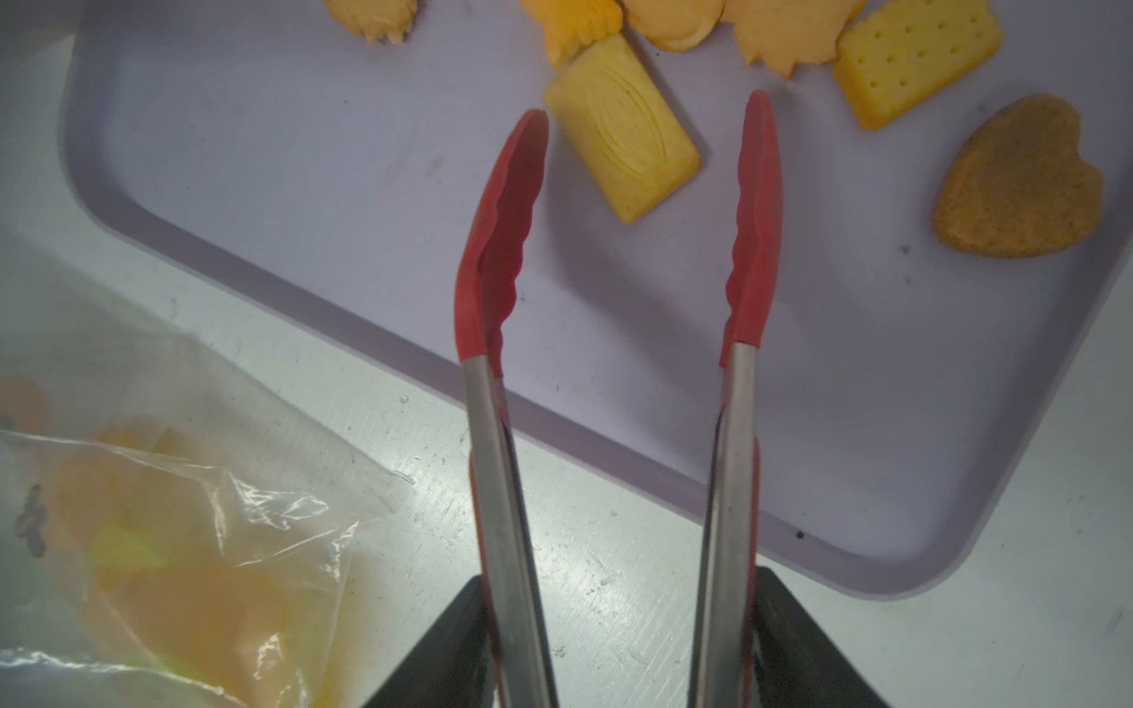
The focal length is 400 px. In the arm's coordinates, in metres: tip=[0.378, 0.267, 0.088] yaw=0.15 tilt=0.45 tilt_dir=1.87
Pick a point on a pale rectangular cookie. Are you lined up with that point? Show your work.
Pale rectangular cookie: at (622, 125)
Spot straight below the gripper: (608, 497)
Gap right in the picture ≈ 0.003 m
Gap up in the picture ≈ 0.128 m
Picture right, in the arm's axes = (cos(yaw), sin(yaw)) = (cos(0.15), sin(0.15)) = (0.989, 0.149)
Picture up, in the arm's axes = (-sin(yaw), cos(yaw)) = (-0.149, 0.989)
Move = gap right × picture right + gap up × picture up = 0.003 × (0.989, 0.149) + 0.128 × (-0.149, 0.989) = (-0.016, 0.127) m
New position = tip + move = (0.378, 0.267) + (-0.016, 0.127) = (0.362, 0.394) m
Distance to move = √((-0.016)² + 0.127²) = 0.128 m
Lined up (within 0.02 m)? 0.128 ≥ 0.02, so no
